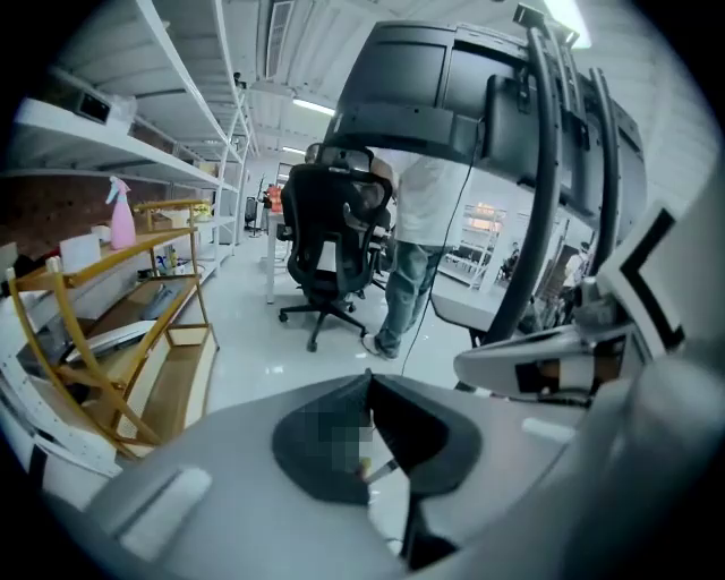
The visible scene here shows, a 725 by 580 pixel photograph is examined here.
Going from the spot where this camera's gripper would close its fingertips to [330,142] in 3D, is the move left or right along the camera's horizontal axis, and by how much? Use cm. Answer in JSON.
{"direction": "left", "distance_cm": 11.1}

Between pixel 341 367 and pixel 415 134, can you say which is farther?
pixel 341 367

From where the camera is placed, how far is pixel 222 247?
6.530 feet

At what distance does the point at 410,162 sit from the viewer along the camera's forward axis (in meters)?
0.62

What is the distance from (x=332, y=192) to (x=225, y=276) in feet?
5.42

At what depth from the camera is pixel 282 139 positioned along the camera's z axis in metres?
3.12

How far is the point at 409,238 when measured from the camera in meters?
0.78

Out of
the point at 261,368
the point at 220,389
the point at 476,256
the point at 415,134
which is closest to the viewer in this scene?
the point at 415,134

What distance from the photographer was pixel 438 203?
2.259ft

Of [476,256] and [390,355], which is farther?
[476,256]

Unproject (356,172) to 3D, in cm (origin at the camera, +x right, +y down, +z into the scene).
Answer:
(-4.6, -53.7, 68.4)

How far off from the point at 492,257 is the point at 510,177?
431.9cm

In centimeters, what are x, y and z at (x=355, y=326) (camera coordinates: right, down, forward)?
(-8.9, 28.1, 133.0)

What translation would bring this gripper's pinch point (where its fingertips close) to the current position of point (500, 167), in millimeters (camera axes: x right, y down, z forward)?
(295, -336, 169)

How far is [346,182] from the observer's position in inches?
27.84

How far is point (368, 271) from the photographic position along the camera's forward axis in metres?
1.00

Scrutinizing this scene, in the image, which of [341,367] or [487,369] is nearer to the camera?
[487,369]

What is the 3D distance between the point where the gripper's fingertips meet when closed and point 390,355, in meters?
0.98

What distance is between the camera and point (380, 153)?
2.006 ft

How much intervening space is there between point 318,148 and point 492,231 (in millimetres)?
4556

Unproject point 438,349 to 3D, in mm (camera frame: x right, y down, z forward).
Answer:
(577, 465, 1268)

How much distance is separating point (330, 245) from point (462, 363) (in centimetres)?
82.9

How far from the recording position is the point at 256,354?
843 millimetres

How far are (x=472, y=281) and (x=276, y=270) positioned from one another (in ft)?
13.77

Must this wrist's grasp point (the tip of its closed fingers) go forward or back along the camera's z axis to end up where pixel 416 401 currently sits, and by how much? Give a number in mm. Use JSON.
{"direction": "back", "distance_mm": 43}

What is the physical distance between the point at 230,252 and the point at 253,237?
197.6 cm

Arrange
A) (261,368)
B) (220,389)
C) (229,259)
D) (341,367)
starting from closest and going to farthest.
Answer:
(220,389) → (261,368) → (341,367) → (229,259)
